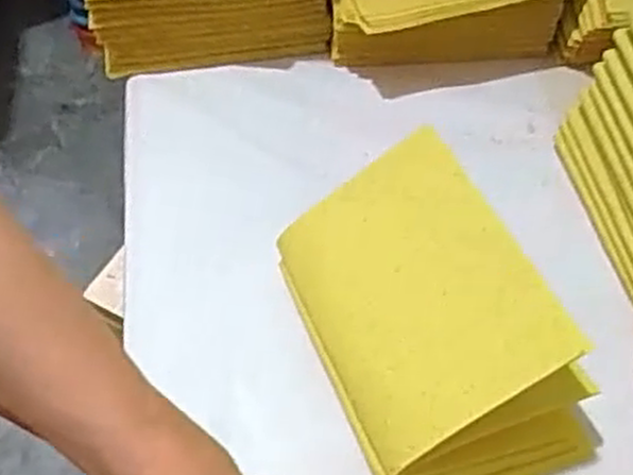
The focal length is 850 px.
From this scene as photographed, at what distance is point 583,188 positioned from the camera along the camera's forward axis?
56.4 cm

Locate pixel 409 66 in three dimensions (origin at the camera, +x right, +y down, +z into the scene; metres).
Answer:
(0.071, -0.130, 0.653)

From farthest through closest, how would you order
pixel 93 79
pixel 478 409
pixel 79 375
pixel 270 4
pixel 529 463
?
pixel 93 79
pixel 270 4
pixel 529 463
pixel 478 409
pixel 79 375

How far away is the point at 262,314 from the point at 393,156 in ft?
0.601

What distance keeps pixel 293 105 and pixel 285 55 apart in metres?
0.048

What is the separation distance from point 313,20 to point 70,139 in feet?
4.596

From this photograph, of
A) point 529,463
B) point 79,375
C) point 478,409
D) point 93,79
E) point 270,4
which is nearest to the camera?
point 79,375

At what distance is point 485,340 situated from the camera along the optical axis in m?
0.404

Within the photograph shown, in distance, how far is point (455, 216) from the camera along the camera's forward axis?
44.6 centimetres

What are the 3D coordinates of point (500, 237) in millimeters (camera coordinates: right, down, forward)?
(93, 0, 428)

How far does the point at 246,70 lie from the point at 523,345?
0.342 m

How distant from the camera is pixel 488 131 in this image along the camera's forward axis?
0.610 metres

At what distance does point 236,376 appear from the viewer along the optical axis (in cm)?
60.8

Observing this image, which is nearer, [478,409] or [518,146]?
[478,409]

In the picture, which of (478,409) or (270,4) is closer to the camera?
(478,409)

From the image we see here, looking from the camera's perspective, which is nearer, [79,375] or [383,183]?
[79,375]

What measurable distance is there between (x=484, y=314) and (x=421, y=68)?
0.294 meters

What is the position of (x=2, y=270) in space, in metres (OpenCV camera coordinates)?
(-0.121, 0.013, 0.326)

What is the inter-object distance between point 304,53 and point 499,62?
15.1cm

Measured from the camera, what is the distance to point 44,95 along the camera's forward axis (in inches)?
77.78

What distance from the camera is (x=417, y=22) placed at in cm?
59.3

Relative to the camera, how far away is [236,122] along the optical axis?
625 mm

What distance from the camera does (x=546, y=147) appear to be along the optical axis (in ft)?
1.968
